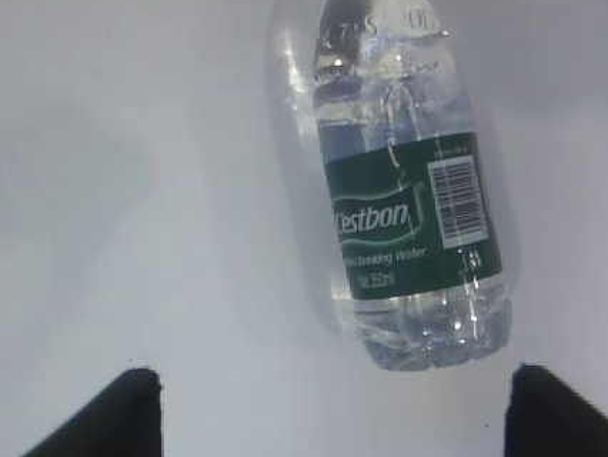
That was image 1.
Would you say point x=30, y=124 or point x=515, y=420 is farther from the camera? Point x=30, y=124.
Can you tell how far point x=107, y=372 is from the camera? 0.316 meters.
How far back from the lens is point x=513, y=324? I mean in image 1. 0.311 meters.
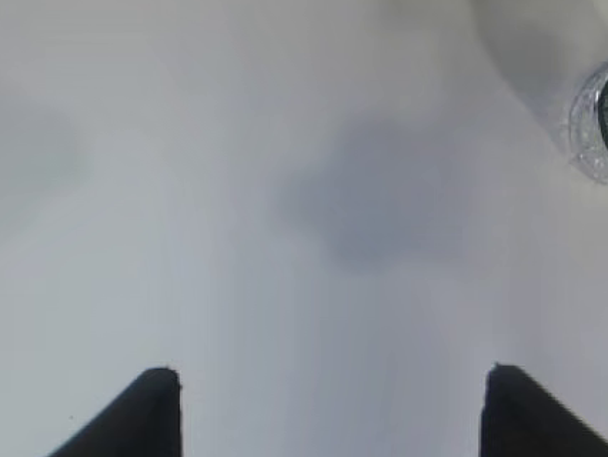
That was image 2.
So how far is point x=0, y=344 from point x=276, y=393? 0.107 meters.
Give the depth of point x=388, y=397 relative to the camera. 0.294 meters.
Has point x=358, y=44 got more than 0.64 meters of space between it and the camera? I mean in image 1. No.
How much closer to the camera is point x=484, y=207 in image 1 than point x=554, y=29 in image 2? 0.057 meters.
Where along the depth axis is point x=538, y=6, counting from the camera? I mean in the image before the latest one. 0.305 meters.
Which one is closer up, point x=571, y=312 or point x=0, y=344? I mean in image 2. Point x=0, y=344.
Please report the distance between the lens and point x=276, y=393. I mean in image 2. 0.286 meters.
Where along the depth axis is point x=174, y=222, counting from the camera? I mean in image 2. 0.285 meters.
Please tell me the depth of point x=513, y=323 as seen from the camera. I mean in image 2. 0.308 meters.
